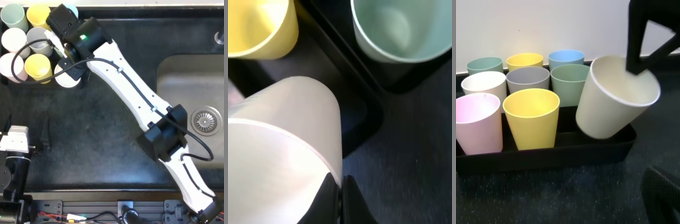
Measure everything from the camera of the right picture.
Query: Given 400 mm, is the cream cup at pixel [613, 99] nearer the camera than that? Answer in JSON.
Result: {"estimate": true}
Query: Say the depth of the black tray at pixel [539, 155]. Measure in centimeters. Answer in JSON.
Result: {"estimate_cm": 26.1}
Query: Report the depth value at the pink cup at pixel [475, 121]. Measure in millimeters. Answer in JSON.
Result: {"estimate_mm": 232}
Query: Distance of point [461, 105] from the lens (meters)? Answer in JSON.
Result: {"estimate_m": 0.282}
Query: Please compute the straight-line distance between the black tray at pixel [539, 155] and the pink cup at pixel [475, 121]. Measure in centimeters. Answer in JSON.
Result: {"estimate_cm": 9.3}
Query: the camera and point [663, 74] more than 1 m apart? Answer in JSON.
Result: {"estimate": false}
